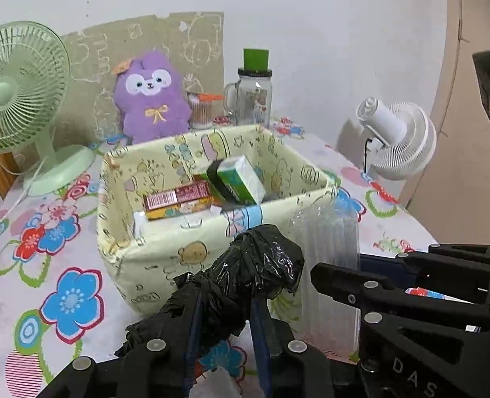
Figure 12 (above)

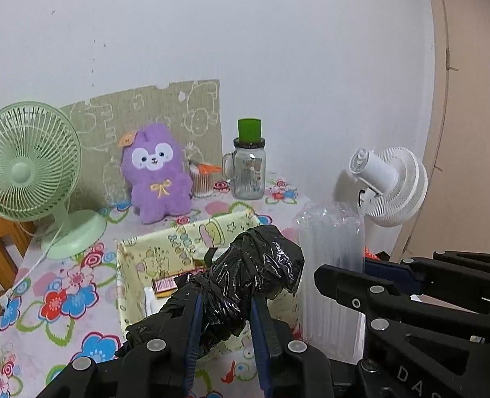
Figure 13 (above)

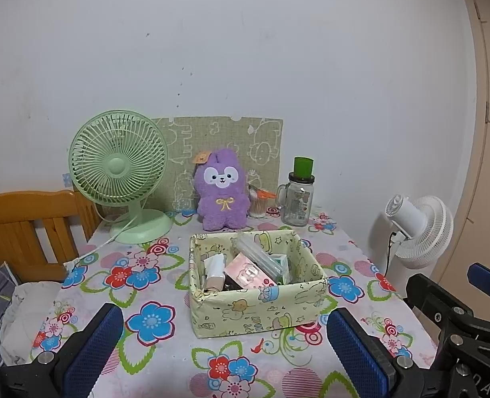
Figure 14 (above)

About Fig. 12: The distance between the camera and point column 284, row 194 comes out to 27.2 cm.
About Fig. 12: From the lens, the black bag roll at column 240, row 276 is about 12.1 cm away.
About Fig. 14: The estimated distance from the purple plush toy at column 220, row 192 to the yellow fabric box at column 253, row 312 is 36.8 cm.
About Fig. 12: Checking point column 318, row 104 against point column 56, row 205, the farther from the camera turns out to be point column 318, row 104.
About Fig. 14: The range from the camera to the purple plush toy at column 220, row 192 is 62.5 cm.
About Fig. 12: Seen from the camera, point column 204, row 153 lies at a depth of 29.0 cm.
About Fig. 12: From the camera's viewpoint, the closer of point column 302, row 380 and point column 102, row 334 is point column 302, row 380.
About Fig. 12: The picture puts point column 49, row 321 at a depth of 16.9 cm.
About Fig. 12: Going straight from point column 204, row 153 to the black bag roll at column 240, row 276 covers 19.9 cm.
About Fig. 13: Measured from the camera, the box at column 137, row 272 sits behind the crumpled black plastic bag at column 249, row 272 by 18.9 cm.
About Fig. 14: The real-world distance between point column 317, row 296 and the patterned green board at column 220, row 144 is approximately 50.5 cm.
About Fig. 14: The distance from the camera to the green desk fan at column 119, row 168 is 43.9 cm.
